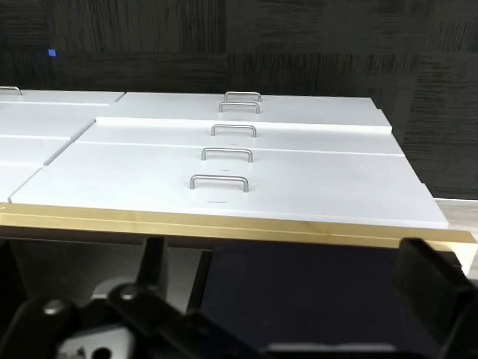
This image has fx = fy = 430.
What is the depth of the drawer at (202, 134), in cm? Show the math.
Real span: about 75.3 cm
Edge pixels: (87, 130), (397, 142)
Span in the image = sqrt((397 - 87)^2 + (142 - 130)^2) = 310 px
Depth = focal length * real span / span in the image = 430 * 75.3 / 310 = 104.4 cm
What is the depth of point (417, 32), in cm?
127.3
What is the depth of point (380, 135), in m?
1.030
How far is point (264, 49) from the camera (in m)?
1.359
